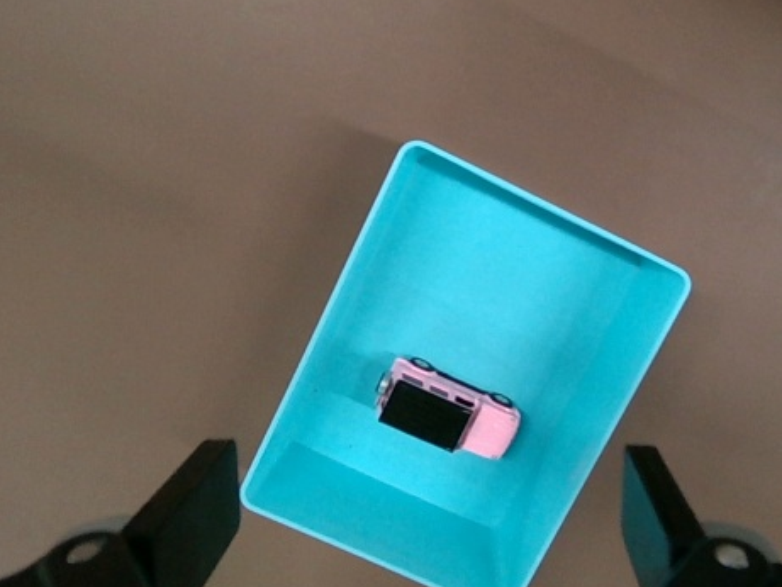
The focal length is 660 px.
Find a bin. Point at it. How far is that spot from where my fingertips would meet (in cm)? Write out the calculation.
Where the fingertips would meet: at (435, 458), depth: about 16.4 cm
Bin: at (509, 304), depth: about 56.2 cm
Ahead = object depth - fingertip depth = 56.2 - 16.4 = 39.8 cm
Right of the fingertips: about 3.7 cm
Down from the fingertips: about 1.3 cm
Distance = sqrt(ahead^2 + right^2 + down^2) = sqrt(39.8^2 + 3.7^2 + 1.3^2) = 40.0 cm
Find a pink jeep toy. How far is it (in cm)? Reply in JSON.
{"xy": [452, 416], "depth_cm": 53.6}
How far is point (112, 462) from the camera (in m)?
0.57
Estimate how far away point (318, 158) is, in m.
0.54
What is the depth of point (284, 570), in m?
0.59
